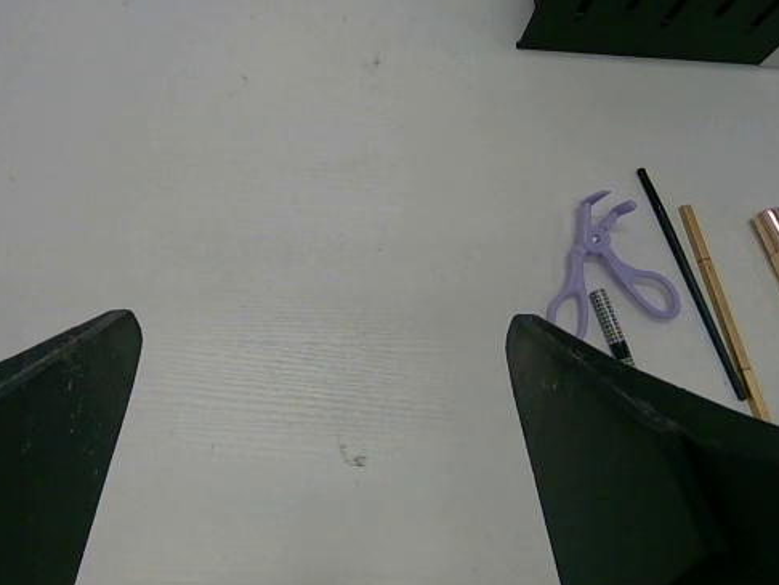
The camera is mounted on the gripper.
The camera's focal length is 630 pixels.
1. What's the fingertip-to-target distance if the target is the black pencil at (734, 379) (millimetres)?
About 347 millimetres.
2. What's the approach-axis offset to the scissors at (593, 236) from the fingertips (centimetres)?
About 19.1 centimetres.
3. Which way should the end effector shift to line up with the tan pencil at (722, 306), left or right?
Right.
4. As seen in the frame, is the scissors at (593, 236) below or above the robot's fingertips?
Above.
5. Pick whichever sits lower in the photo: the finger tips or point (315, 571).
Point (315, 571).
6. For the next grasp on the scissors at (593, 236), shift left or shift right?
Right.
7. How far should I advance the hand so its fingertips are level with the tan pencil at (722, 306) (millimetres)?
About 147 millimetres.
